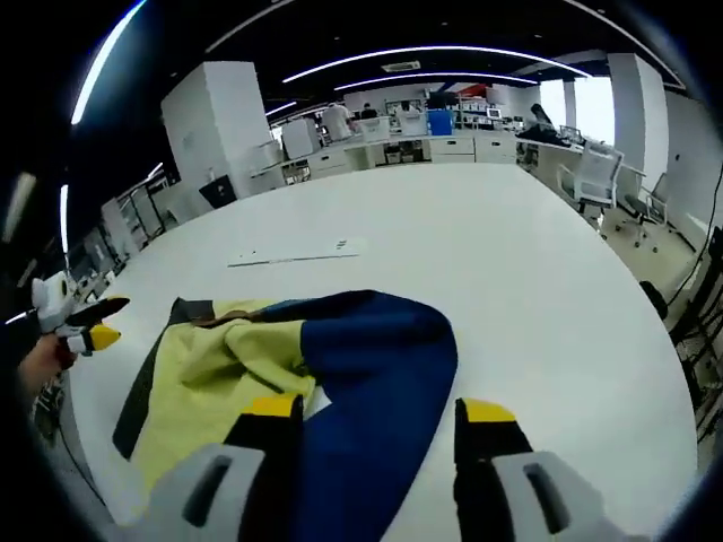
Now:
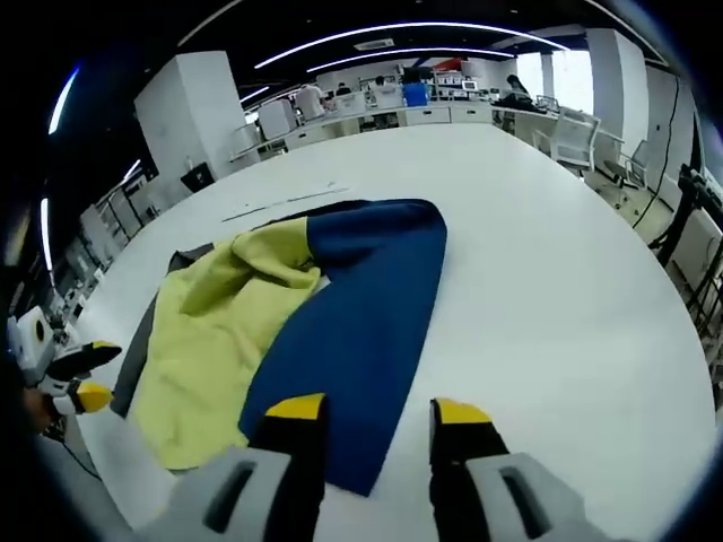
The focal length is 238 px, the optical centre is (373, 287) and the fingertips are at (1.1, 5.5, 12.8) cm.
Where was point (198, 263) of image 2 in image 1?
[194, 334]
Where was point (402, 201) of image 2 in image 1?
[410, 308]
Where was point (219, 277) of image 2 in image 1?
[214, 363]
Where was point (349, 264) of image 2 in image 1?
[348, 380]
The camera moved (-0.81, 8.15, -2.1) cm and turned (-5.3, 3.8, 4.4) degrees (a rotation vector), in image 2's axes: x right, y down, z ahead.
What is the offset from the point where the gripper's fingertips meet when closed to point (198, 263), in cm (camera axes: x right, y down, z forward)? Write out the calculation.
In image 1: (194, 334)
Lens distortion: too large to triangulate
Depth by eye ≈ 21.4 cm
Right of the camera ≈ -19.7 cm
Down from the camera ≈ -2.7 cm
Offset = (right, down, depth) − fingertips = (-19.7, -2.7, 21.4) − (1.1, 5.5, 12.8) = (-20.8, -8.2, 8.6) cm
Between the fingers? no
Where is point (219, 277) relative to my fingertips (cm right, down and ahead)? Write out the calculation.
In image 1: (214, 363)
Lens distortion: too large to triangulate
Depth by eye ≈ 20.9 cm
Right of the camera ≈ -15.9 cm
Down from the camera ≈ -1.1 cm
Offset = (right, down, depth) − fingertips = (-15.9, -1.1, 20.9) − (1.1, 5.5, 12.8) = (-17.0, -6.6, 8.1) cm
Between the fingers? no
